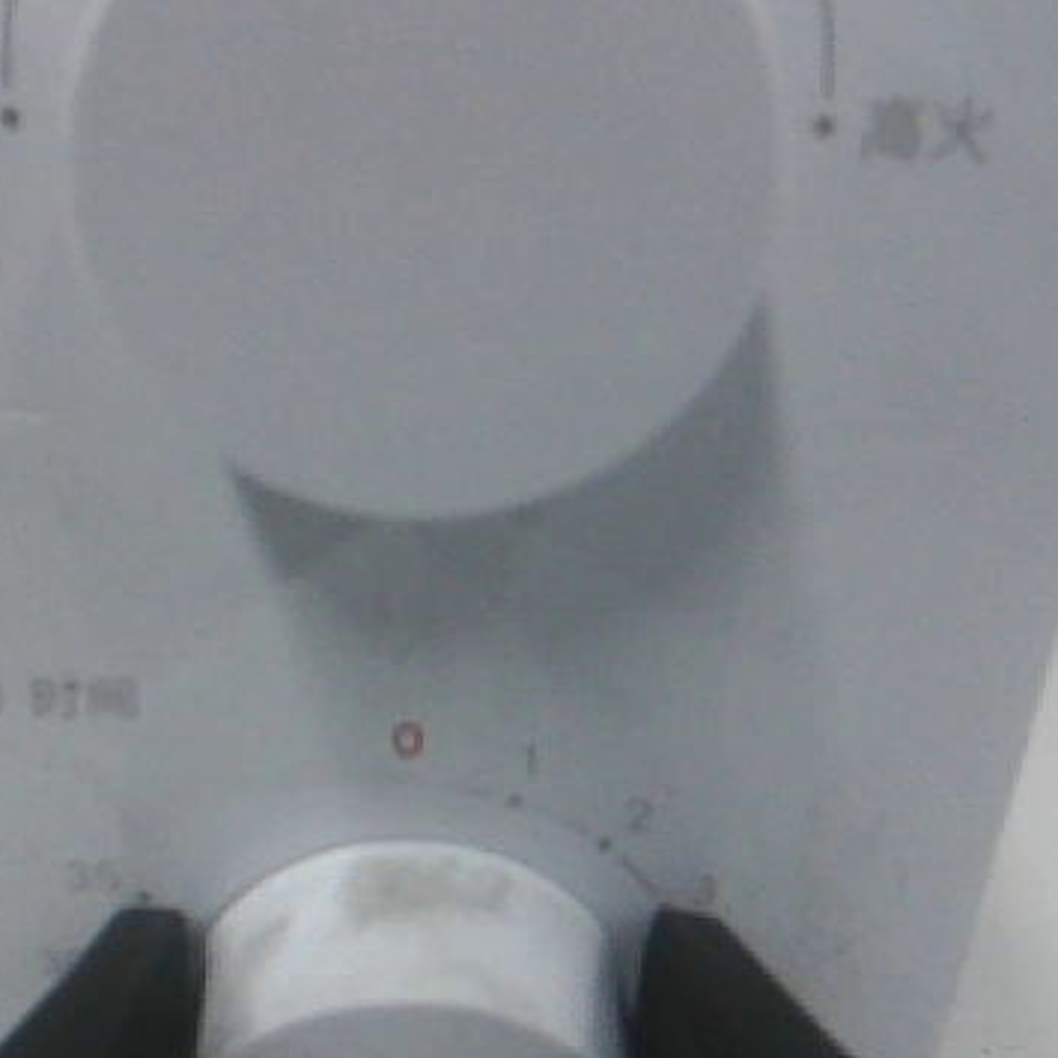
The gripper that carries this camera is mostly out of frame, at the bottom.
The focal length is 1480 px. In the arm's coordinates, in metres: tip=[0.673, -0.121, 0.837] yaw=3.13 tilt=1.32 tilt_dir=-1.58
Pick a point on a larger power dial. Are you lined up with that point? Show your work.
Larger power dial: at (415, 216)
Spot straight below the gripper: (411, 1020)
Error right in the picture ≈ -0.002 m
Error up in the picture ≈ -0.007 m, after correcting for the viewing angle (in raw pixels, the point is above the landing spot)
Picture right, in the arm's axes = (cos(yaw), sin(yaw)) = (cos(3.13), sin(3.13)) = (-1.000, 0.012)
Picture up, in the arm's axes = (-sin(yaw), cos(yaw)) = (-0.012, -1.000)
Move = error right × picture right + error up × picture up = -0.002 × (-1.000, 0.012) + (-0.007) × (-0.012, -1.000) = (0.002, 0.007) m
Goal = tip + move = (0.673, -0.121) + (0.002, 0.007) = (0.675, -0.114) m
Distance to move = √(0.002² + 0.007²) = 0.007 m
Lined up (within 0.02 m)? 0.007 < 0.02, so yes
